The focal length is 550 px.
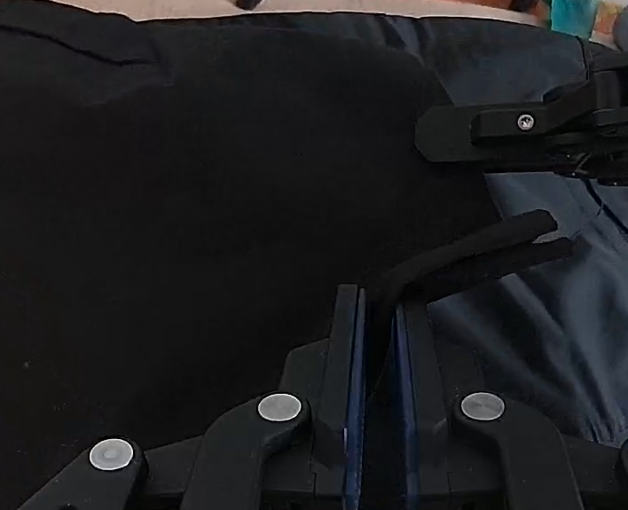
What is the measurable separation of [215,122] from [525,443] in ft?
0.529

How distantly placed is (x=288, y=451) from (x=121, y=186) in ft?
0.426

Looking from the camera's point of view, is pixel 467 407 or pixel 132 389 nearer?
pixel 467 407

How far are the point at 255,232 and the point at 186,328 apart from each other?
1.60 inches

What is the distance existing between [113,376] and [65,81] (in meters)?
0.119

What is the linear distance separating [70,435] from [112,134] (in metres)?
0.107

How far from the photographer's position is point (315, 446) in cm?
8.1

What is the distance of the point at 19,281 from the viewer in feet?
0.519

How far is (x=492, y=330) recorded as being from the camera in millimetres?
195

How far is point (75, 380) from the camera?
0.151m

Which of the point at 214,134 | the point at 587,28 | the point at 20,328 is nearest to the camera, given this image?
the point at 20,328

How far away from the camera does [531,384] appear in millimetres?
187

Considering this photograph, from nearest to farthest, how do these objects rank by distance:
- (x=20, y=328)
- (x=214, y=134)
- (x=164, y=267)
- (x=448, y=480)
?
(x=448, y=480)
(x=20, y=328)
(x=164, y=267)
(x=214, y=134)

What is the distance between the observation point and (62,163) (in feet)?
0.587

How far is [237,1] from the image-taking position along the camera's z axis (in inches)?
11.25

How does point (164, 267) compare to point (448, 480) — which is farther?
point (164, 267)

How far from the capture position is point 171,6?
27.0cm

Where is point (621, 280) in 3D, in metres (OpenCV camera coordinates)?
(0.143, 0.017, 0.226)

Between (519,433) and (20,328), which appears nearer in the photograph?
(519,433)

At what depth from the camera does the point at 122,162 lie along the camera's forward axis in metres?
0.184

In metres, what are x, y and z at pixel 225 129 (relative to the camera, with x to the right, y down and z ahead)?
(-0.033, -0.046, 0.197)

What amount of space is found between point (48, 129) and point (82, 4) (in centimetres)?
11.4

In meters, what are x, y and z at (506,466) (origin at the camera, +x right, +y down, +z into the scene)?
(0.026, 0.031, 0.069)
